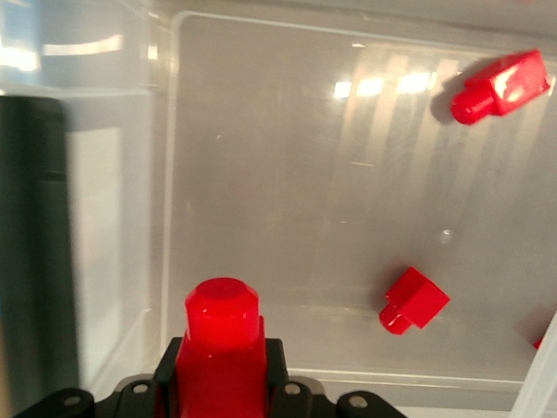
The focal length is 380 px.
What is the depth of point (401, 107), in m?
0.30
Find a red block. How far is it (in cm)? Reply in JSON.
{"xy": [222, 360], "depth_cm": 12.7}
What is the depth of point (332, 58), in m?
0.28
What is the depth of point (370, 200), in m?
0.32
